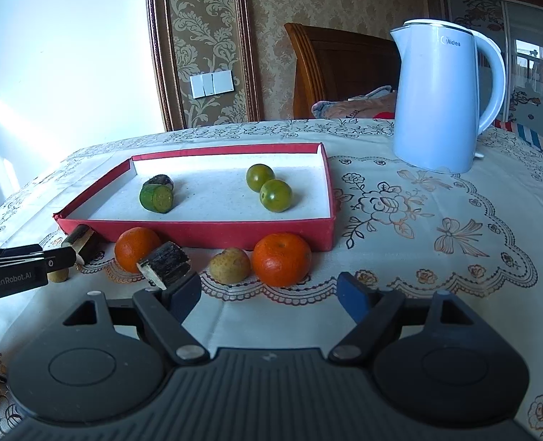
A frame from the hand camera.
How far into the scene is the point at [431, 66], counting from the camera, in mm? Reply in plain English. The camera is separated from the point at [431, 66] by 283 millimetres.
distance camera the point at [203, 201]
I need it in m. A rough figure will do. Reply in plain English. The point at [203, 201] sits 0.32 metres from the camera.
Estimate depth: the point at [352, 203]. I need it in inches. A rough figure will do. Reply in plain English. Measured from the camera, the point at [352, 203] is 11 inches away.
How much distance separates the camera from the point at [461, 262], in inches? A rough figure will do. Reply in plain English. The point at [461, 262] is at a depth of 7 inches.
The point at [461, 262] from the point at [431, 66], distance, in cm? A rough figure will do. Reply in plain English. As the crow flies, the point at [461, 262] to the point at [431, 66] is 28 centimetres.
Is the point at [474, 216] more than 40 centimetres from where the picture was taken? nope
